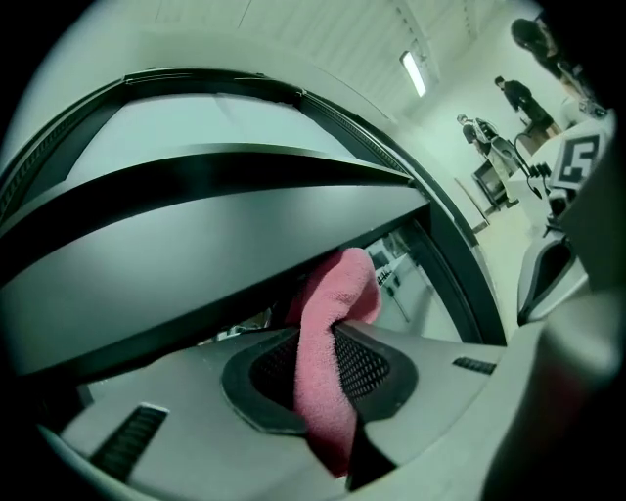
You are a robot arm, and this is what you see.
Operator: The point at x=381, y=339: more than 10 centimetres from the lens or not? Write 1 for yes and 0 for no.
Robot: 0
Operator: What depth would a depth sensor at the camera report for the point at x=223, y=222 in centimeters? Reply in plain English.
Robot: The point at x=223, y=222 has a depth from the camera of 6.4 centimetres.
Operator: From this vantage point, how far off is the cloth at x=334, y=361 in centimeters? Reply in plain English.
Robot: The camera sees the cloth at x=334, y=361 at a depth of 9.3 centimetres.
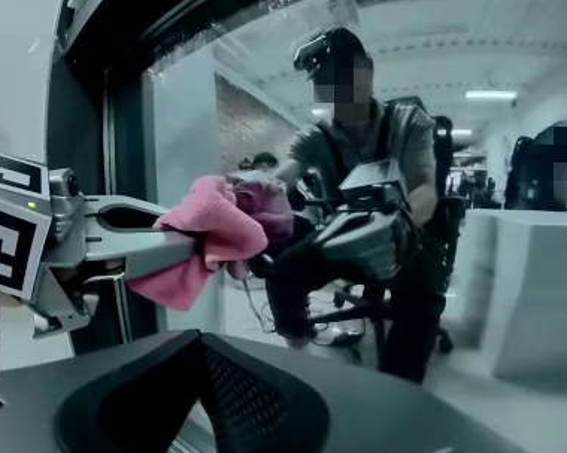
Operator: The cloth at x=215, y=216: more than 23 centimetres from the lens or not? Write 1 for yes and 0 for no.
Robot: 0
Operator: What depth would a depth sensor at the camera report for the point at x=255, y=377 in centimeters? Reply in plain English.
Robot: The point at x=255, y=377 has a depth from the camera of 7.0 centimetres.
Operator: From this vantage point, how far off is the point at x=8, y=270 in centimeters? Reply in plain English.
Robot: The camera sees the point at x=8, y=270 at a depth of 6.2 centimetres.
